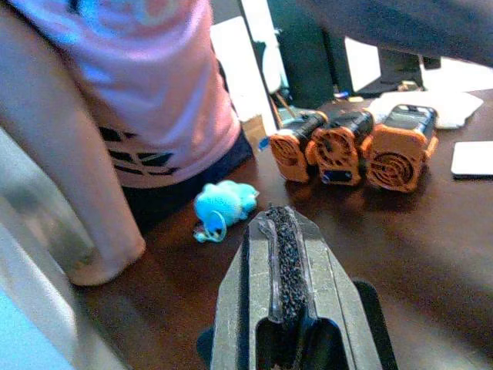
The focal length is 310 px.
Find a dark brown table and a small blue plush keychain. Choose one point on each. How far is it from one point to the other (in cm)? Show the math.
Dark brown table: pixel (431, 232), depth ≈ 32.6 cm
Small blue plush keychain: pixel (223, 204), depth ≈ 45.4 cm
Difference in the image plane ≈ 22.8 cm
Depth difference = 45.4 - 32.6 = 12.8 cm
Total distance = √(difference in the image plane² + depth difference²) = √(22.8² + 12.8²) = 26.1 cm
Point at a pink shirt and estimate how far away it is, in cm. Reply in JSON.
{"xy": [147, 85], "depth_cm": 44.2}
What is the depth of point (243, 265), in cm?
7.9
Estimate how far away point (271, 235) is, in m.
0.09
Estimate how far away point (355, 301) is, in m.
0.07
